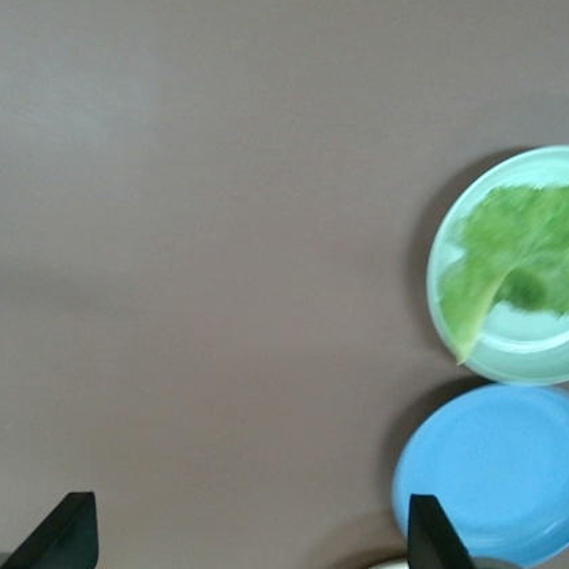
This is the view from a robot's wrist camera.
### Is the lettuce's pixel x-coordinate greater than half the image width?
Yes.

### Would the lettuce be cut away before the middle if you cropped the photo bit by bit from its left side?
No.

